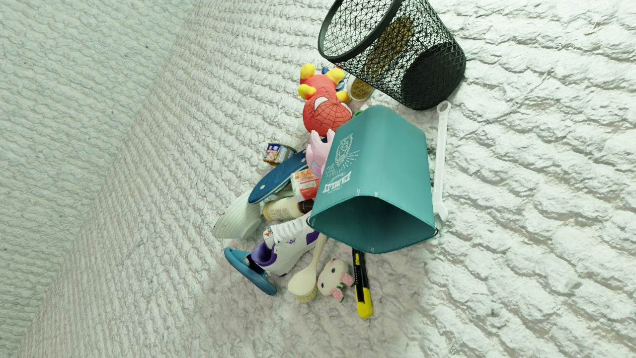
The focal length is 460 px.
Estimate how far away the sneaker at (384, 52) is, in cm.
112.4
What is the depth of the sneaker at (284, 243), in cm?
108.8
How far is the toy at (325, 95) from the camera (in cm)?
117.0
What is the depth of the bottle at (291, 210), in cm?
117.9
